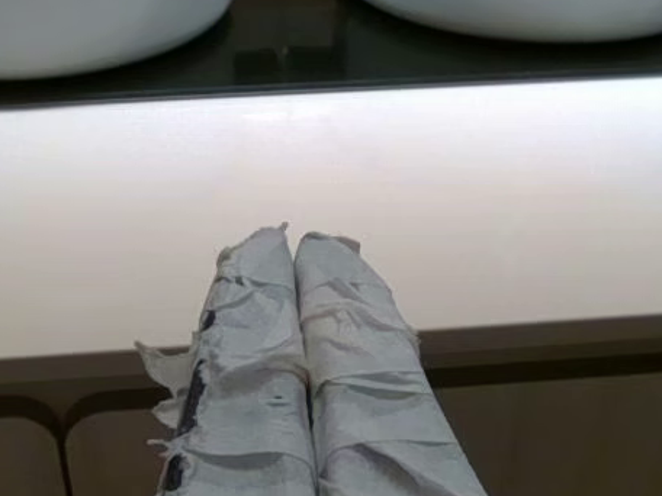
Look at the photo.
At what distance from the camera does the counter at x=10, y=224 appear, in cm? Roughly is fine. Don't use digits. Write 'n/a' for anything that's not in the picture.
Fifty-three centimetres.

